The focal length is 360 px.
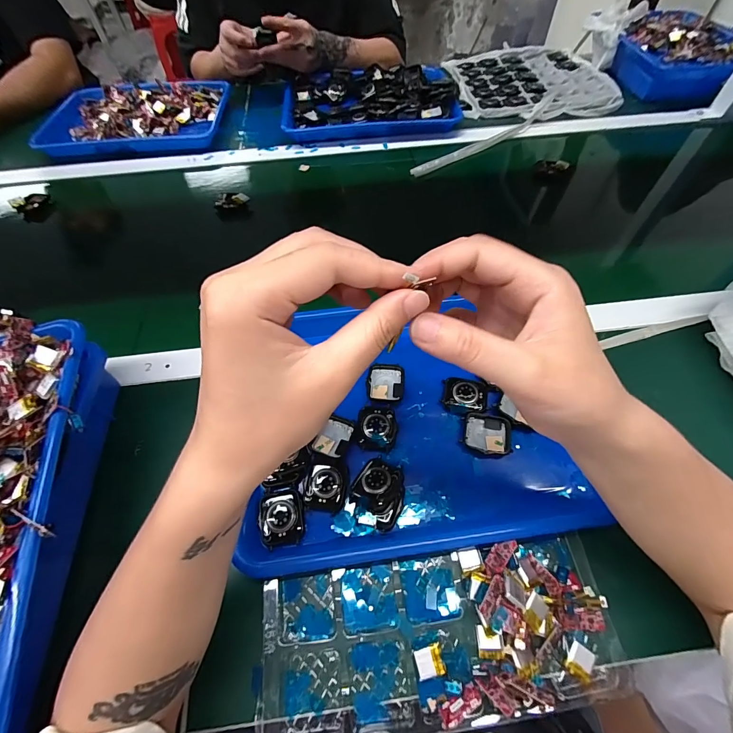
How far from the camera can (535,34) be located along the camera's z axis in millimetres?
1741

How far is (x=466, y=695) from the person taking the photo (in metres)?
0.256

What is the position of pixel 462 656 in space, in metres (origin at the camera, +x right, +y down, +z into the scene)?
(0.073, 0.221, 0.275)

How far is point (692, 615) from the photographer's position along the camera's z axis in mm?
263

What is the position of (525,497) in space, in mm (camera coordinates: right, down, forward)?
(142, 117, 323)

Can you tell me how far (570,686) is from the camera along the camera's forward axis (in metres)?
0.263

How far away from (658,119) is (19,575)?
1.088 metres

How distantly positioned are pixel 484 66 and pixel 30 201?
94.5 cm

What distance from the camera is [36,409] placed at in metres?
0.296

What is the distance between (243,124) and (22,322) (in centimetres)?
60.5

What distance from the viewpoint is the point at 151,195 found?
1.426 m

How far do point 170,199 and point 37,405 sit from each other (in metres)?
1.484

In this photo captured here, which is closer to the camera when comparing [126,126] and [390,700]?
[390,700]

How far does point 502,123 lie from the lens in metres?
0.691

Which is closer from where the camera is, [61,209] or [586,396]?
[586,396]

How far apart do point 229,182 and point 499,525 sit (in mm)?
656

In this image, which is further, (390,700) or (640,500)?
(390,700)

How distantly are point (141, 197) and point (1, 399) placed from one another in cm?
140.4

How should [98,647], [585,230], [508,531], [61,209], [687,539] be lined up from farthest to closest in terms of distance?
[585,230]
[61,209]
[508,531]
[687,539]
[98,647]

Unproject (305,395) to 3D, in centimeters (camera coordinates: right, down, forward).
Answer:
(-2.3, 1.1, 14.0)

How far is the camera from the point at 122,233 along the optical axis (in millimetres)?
1376

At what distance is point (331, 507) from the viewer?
315 millimetres

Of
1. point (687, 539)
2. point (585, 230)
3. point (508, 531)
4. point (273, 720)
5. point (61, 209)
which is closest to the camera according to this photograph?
point (687, 539)
